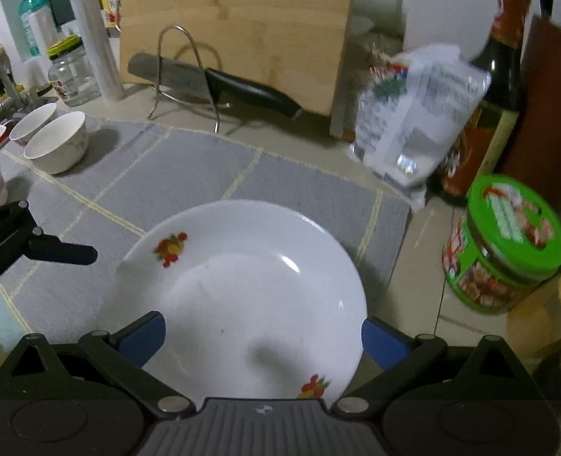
Depth comparison of the tiled tabletop at column 417, row 227 and the green-lidded jar at column 507, row 248: the farther is the tiled tabletop.
The additional distance from the camera to the bamboo cutting board at column 234, row 35, beyond the white flowered plate at column 242, row 284, is 7.1 centimetres.
The straight-line distance between the spot at column 377, row 101 and the plastic bag at column 413, row 121 is 4.5 centimetres.
Comparing the cleaver at column 213, row 80 and the plastic bag at column 413, row 121, the smaller distance from the camera belongs to the plastic bag.
